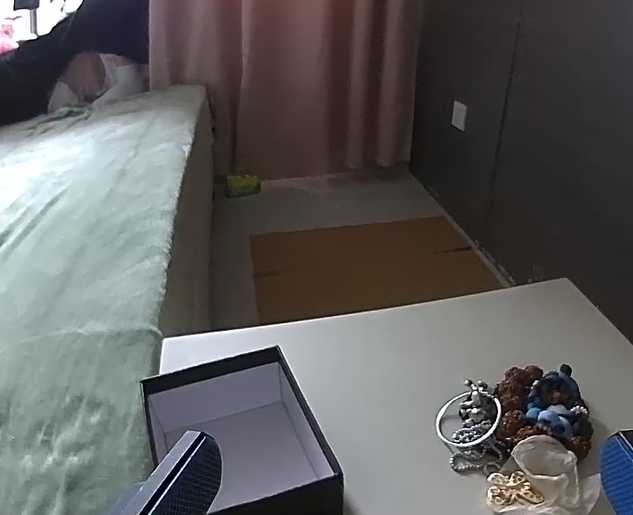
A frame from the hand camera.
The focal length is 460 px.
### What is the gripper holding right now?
Nothing, its jaws are apart.

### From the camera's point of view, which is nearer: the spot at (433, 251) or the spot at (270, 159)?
I'd say the spot at (433, 251).

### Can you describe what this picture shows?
A gripper's blue and black jaws reach over a white tabletop with an open, empty box and a small pile of jewelry and beads, next to a bed with a pale green cover, with a pink curtain, a dark wall and a flat piece of cardboard on the floor beyond.

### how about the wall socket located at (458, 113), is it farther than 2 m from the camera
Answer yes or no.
no

